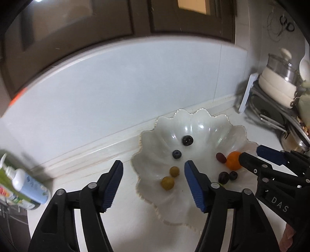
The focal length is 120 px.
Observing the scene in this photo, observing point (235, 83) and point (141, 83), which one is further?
point (235, 83)

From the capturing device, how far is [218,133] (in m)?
0.29

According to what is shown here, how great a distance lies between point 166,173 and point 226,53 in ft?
1.22

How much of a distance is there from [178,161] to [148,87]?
0.18 m

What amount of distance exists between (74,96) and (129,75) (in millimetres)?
111

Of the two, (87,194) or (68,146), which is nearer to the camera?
(87,194)

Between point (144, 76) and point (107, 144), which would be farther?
point (107, 144)

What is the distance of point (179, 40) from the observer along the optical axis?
18.9 centimetres

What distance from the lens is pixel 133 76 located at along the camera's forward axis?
210 millimetres

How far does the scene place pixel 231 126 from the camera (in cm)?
26.8

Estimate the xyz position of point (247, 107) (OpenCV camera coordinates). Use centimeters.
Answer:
(41.1, -10.6, 40.0)

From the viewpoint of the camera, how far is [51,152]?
0.733 ft

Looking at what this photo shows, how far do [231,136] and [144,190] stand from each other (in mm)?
250

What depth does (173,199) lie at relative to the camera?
21.0cm

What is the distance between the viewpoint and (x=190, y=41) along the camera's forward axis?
19.7 cm

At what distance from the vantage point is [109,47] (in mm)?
160

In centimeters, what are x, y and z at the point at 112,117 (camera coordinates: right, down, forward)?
(-9.0, -3.1, 25.0)

